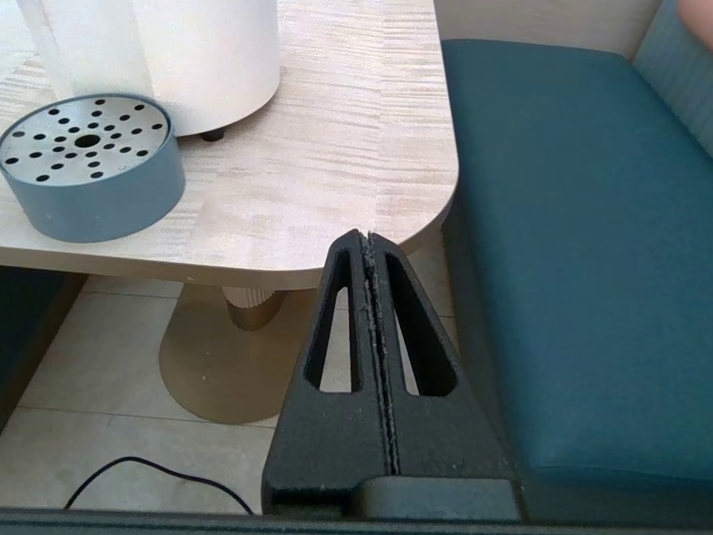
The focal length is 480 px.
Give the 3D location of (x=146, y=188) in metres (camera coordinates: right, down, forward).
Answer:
(-0.145, -0.055, 0.317)

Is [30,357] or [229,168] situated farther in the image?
[30,357]

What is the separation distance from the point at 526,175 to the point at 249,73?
63.5cm

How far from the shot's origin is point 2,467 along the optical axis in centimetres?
89.0

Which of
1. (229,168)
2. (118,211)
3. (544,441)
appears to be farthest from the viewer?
(544,441)

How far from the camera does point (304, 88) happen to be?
1.610 feet

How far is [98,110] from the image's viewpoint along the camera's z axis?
0.345 m

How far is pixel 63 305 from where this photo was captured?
1102 mm

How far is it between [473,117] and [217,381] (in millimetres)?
800

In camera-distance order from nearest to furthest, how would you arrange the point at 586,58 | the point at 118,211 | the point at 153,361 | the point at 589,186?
1. the point at 118,211
2. the point at 589,186
3. the point at 153,361
4. the point at 586,58

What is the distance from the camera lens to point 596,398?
1.950ft

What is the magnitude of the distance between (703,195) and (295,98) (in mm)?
777

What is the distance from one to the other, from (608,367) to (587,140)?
0.538 m

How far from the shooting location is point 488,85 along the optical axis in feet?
3.694

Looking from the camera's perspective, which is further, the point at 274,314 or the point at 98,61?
the point at 274,314

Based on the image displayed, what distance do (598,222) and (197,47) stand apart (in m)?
0.699

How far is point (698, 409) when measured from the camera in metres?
0.593

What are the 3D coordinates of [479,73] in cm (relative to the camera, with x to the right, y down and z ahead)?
(29.2, -46.7, 116.6)

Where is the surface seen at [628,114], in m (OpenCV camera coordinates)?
(0.576, -0.325, 1.051)

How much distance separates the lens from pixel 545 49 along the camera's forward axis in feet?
4.175

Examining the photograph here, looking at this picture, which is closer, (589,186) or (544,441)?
(544,441)

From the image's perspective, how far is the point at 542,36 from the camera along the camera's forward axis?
1.337 meters

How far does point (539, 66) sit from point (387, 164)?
0.984m
